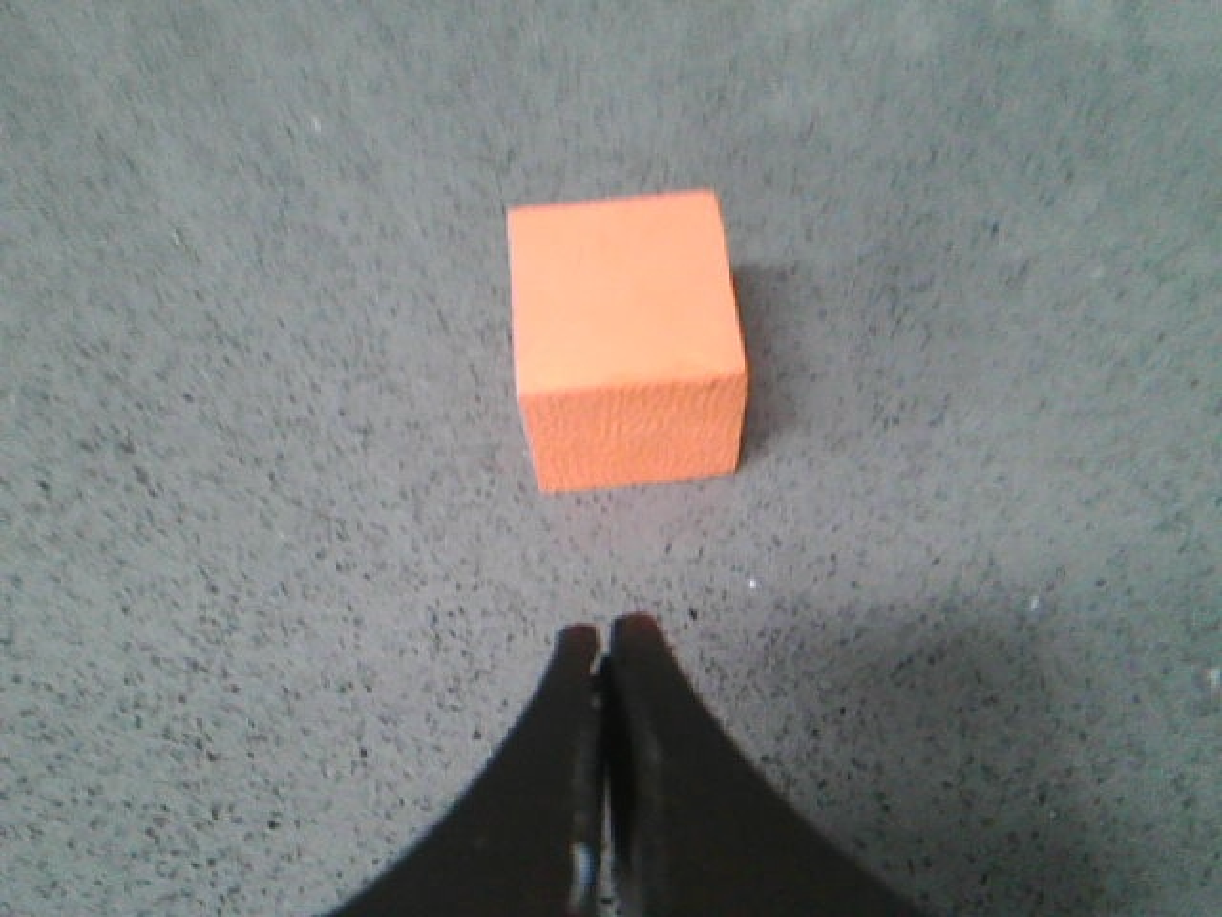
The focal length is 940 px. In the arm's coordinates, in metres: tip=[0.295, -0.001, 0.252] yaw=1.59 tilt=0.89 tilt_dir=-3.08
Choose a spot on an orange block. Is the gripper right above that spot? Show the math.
Orange block: pixel (625, 339)
Where the gripper would land: (660, 848)
Offset right in the image ~ -0.003 m
Offset up in the image ~ 0.113 m
Image right, in the arm's axes = (cos(yaw), sin(yaw)) = (cos(1.59), sin(1.59)) = (-0.019, 1.000)
Image up, in the arm's axes = (-sin(yaw), cos(yaw)) = (-1.000, -0.019)
Move = offset right * image right + offset up * image up = -0.003 * (-0.019, 1.000) + 0.113 * (-1.000, -0.019) = (-0.113, -0.005) m
New position = tip + move = (0.295, -0.001) + (-0.113, -0.005) = (0.182, -0.006) m
Distance to move = sqrt((-0.113)**2 + (-0.005)**2) = 0.113 m
Lined up (within 0.02 m)? 0.113 >= 0.02, so no
